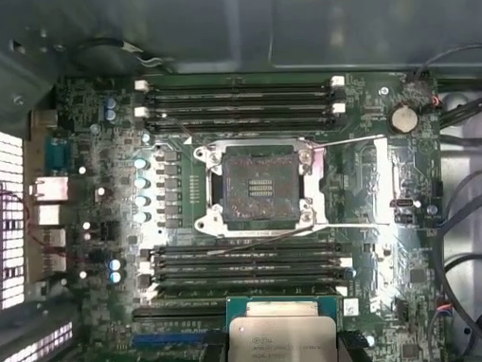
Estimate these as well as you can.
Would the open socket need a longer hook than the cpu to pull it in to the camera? Yes
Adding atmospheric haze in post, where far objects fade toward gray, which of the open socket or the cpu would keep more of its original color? The cpu
